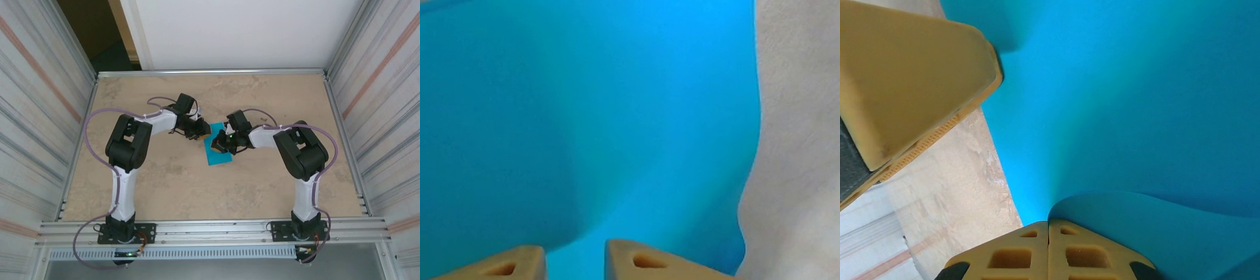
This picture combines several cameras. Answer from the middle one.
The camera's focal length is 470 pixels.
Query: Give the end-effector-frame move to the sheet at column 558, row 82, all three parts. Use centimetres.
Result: Left 0.2 cm, up 3.7 cm and forward 0.6 cm.
